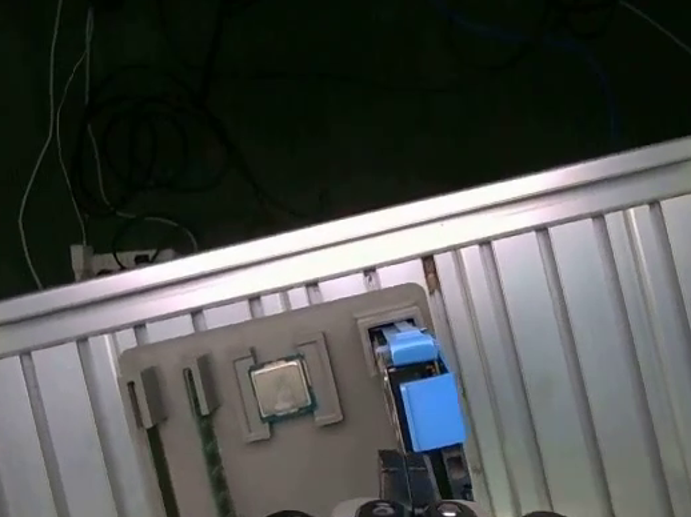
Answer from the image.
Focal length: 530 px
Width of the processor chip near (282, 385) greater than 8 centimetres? No.
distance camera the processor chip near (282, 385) Its depth is about 33.3 centimetres.
